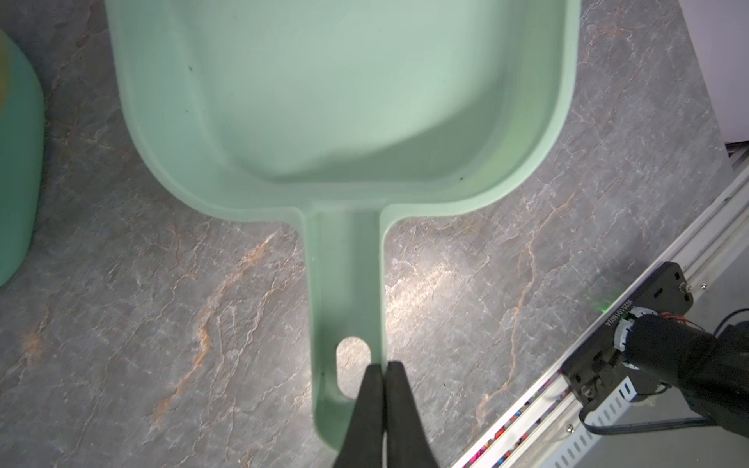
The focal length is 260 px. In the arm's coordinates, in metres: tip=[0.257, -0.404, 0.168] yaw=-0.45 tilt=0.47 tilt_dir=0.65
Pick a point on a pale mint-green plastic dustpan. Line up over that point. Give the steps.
Pale mint-green plastic dustpan: pixel (336, 117)
Where the gripper would land: (338, 281)
Gap right in the image ≈ -0.011 m
Gap up in the image ≈ 0.098 m
Image right, in the arm's axes = (cos(yaw), sin(yaw)) = (cos(-0.45), sin(-0.45)) = (0.900, -0.435)
Image up, in the arm's axes = (-sin(yaw), cos(yaw)) = (0.435, 0.900)
Move = gap right * image right + gap up * image up = -0.011 * (0.900, -0.435) + 0.098 * (0.435, 0.900) = (0.033, 0.093) m
Goal = tip + move = (0.257, -0.404) + (0.033, 0.093) = (0.290, -0.311) m
Distance to move = sqrt(0.033^2 + 0.093^2) = 0.099 m
Already lined up (within 0.02 m)? 0.099 >= 0.02, so no
